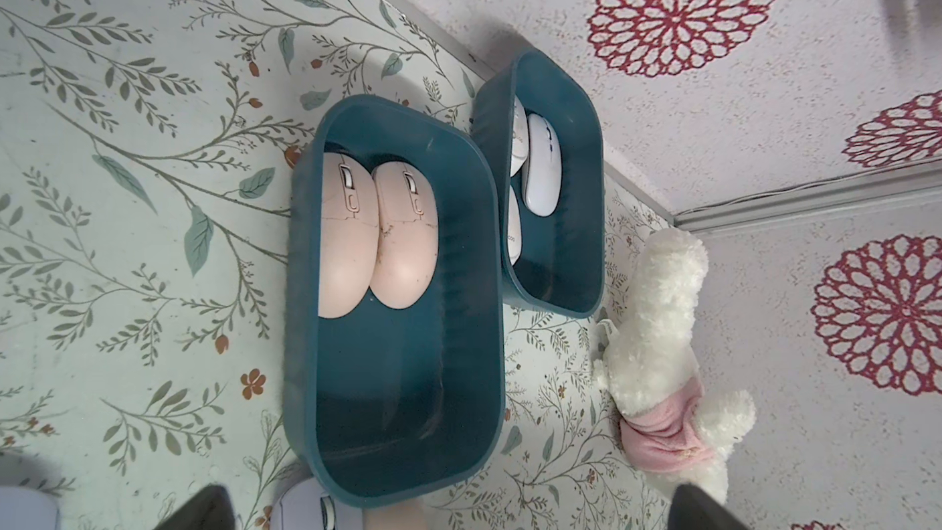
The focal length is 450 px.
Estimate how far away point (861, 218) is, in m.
0.683
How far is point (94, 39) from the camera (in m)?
0.258
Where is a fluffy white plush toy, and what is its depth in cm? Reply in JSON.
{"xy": [682, 425], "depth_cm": 48.4}
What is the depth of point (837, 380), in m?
0.654
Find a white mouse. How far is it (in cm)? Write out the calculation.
Location: (544, 146)
Opposite edges: (539, 215), (546, 121)
Span in pixels = √((546 − 539)² + (215 − 121)²) = 94 px
Real span ≈ 10.7 cm
Distance = focal length × real span ÷ span in pixels = 450 × 10.7 ÷ 94 = 51.2 cm
